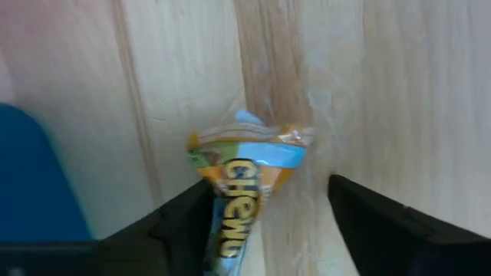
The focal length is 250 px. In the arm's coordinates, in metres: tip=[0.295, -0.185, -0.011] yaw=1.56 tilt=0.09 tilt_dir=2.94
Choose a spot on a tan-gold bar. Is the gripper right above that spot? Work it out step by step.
Tan-gold bar: pixel (242, 165)
Going straight down, the gripper lands at: (270, 184)
Error right in the picture ≈ -0.012 m
Error up in the picture ≈ 0.017 m
Picture right, in the arm's axes = (cos(yaw), sin(yaw)) = (cos(1.56), sin(1.56)) = (0.011, 1.000)
Picture up, in the arm's axes = (-sin(yaw), cos(yaw)) = (-1.000, 0.011)
Move = error right × picture right + error up × picture up = -0.012 × (0.011, 1.000) + 0.017 × (-1.000, 0.011) = (-0.017, -0.012) m
New position = tip + move = (0.295, -0.185) + (-0.017, -0.012) = (0.278, -0.197) m
Distance to move = √((-0.017)² + (-0.012)²) = 0.021 m
Lined up (within 0.02 m)? 0.021 ≥ 0.02, so no
